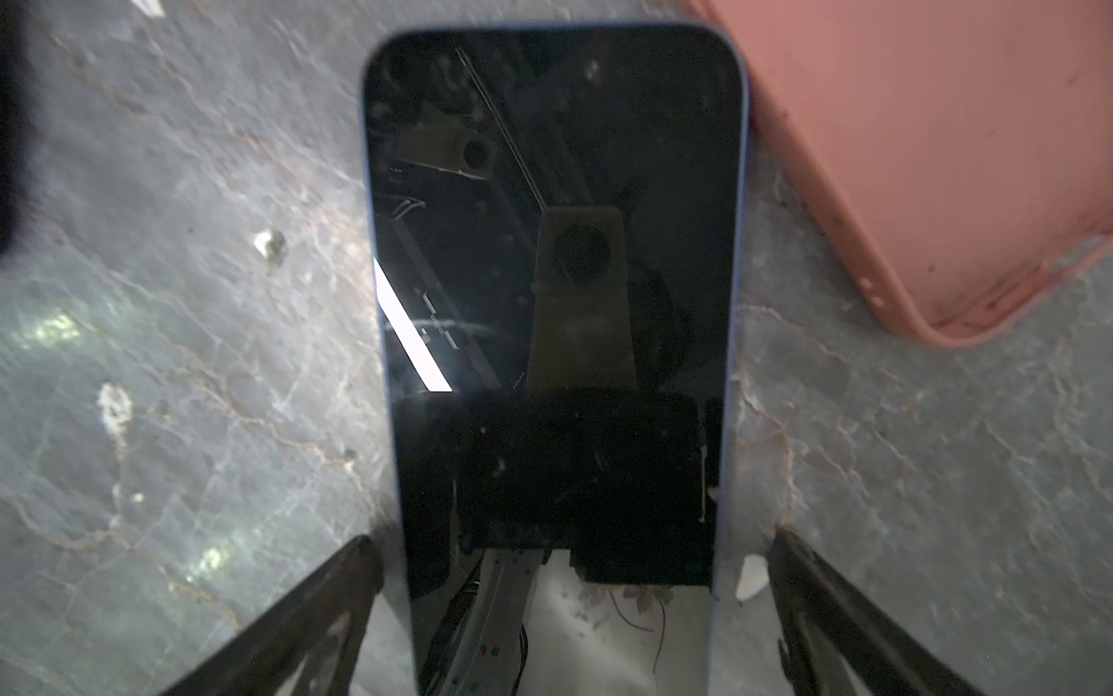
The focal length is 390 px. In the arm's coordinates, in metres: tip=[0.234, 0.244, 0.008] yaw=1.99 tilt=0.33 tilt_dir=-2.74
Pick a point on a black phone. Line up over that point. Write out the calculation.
Black phone: at (554, 146)
Going straight down, the gripper lands at: (566, 558)
Offset right in the picture ≈ -0.001 m
Offset up in the picture ≈ 0.086 m
Picture right, in the arm's axes = (cos(yaw), sin(yaw)) = (cos(1.99), sin(1.99)) = (-0.407, 0.913)
Picture up, in the arm's axes = (-sin(yaw), cos(yaw)) = (-0.913, -0.407)
Move = offset right × picture right + offset up × picture up = -0.001 × (-0.407, 0.913) + 0.086 × (-0.913, -0.407) = (-0.078, -0.036) m
Goal = tip + move = (0.234, 0.244) + (-0.078, -0.036) = (0.156, 0.208) m
Length of the move = √((-0.078)² + (-0.036)²) = 0.086 m
Already lined up (within 0.02 m)? 0.086 ≥ 0.02, so no
